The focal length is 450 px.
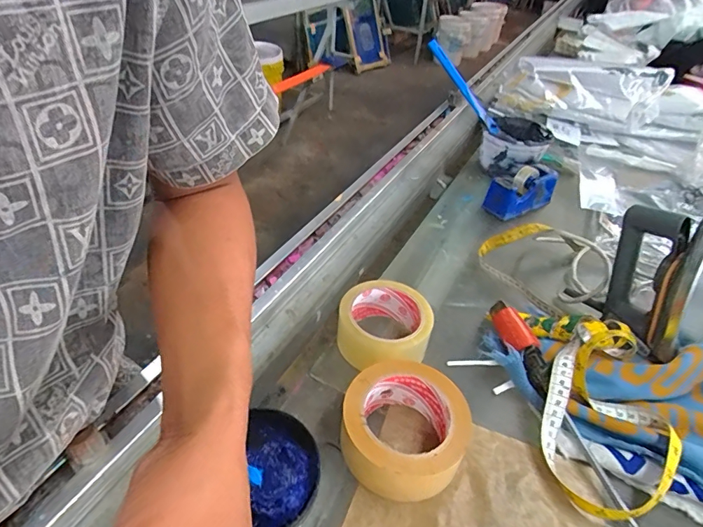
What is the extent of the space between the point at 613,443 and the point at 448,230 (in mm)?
370

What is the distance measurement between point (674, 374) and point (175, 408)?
470mm

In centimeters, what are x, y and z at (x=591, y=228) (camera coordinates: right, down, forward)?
(40.2, -5.8, 74.6)

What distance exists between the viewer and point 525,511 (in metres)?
0.383

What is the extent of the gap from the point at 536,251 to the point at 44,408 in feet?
2.102

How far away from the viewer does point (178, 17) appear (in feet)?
0.768

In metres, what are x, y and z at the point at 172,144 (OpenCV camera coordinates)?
(-0.113, -0.075, 0.282)

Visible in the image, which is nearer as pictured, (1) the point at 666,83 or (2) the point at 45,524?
(2) the point at 45,524

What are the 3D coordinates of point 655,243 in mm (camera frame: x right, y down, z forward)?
(455, -30, 666)

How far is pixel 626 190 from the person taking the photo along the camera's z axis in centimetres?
79.9

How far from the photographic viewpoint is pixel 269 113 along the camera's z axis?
339 mm

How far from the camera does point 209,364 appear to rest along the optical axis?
0.247 m

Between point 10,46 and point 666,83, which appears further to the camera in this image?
point 666,83

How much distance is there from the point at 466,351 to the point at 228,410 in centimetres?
34.7

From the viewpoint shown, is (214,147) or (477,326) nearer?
(214,147)

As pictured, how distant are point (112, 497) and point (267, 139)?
320 millimetres

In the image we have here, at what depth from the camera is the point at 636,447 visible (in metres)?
0.417

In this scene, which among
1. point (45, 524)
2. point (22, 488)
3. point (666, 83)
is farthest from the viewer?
point (666, 83)

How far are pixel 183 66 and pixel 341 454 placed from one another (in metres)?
0.339

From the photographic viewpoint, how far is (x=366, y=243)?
0.672 metres

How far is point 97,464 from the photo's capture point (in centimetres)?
36.7

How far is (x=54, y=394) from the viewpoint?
0.961ft

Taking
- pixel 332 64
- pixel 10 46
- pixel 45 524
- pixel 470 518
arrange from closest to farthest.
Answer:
pixel 10 46
pixel 45 524
pixel 470 518
pixel 332 64
